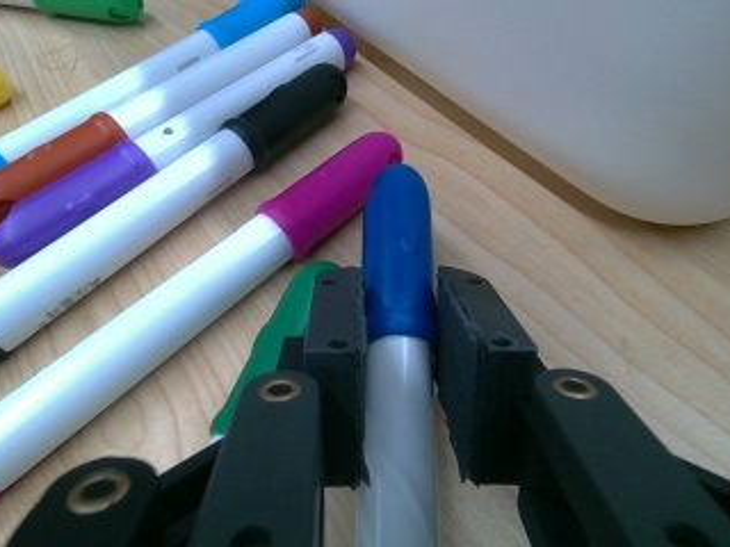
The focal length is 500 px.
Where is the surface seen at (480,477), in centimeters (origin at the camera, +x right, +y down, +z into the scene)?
(1.7, 3.1, 7.5)

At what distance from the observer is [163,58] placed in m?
0.169

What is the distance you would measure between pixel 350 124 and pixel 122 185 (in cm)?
7.6

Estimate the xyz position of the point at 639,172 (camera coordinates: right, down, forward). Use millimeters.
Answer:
(68, -25, 123)

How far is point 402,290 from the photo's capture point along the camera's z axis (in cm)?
9.3

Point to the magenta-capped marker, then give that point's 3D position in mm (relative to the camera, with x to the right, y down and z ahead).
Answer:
[160,308], at (-48, 8, 116)

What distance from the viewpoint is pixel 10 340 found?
11.4cm

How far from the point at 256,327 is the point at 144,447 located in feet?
0.121

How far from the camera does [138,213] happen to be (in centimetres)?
13.1

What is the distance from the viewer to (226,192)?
0.152 meters

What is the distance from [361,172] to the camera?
0.468 feet

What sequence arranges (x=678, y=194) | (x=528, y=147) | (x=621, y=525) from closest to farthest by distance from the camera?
(x=621, y=525)
(x=678, y=194)
(x=528, y=147)

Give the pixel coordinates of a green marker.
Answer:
(272, 331)

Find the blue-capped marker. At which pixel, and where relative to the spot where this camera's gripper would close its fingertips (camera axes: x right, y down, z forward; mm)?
(398, 297), offset (-1, -2, -20)

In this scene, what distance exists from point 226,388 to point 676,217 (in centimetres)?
12.2

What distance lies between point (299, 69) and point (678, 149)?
0.115m

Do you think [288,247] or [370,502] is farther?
[288,247]

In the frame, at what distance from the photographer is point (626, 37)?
0.107 meters

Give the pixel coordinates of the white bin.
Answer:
[617,103]

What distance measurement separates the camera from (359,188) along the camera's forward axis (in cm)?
14.2

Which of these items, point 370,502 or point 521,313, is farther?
point 521,313
